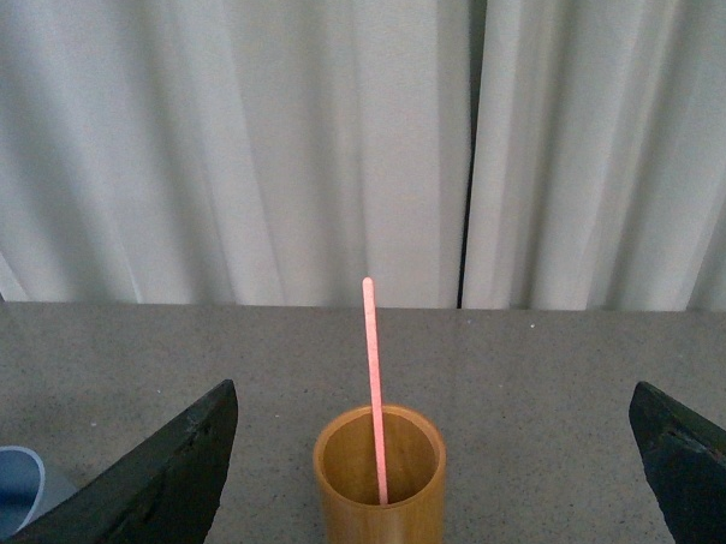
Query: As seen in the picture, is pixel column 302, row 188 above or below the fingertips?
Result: Above.
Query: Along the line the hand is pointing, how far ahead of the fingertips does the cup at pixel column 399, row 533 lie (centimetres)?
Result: 8.3 cm.
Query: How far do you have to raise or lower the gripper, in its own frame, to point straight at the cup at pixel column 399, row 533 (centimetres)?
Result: 18.0 cm down.
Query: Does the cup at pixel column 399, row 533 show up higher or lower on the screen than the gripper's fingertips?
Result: Lower.
